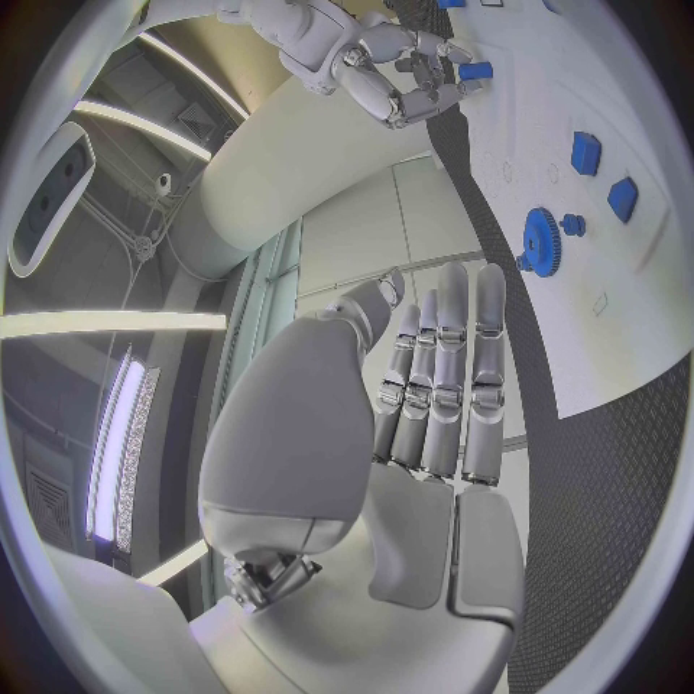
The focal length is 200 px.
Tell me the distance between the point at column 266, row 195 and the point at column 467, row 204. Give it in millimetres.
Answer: 1328
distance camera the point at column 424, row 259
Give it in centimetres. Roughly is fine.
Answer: 112
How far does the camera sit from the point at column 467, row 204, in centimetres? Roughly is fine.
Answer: 41
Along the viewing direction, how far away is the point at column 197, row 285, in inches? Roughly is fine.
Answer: 61
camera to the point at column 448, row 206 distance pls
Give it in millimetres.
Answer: 1141
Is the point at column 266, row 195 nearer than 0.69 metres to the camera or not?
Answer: no
